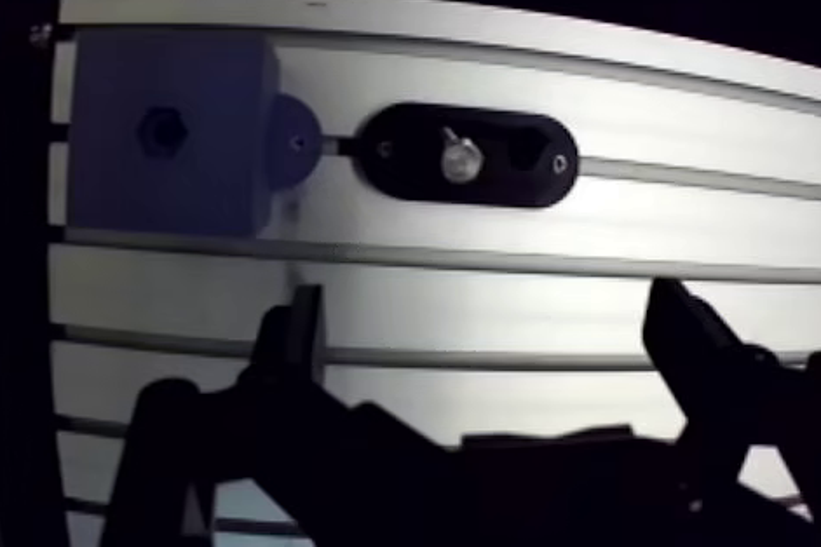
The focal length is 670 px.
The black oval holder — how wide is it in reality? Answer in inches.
1.8
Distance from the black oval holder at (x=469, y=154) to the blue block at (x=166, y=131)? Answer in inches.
4.6
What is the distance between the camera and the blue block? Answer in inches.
9.4
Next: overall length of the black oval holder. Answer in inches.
4.2
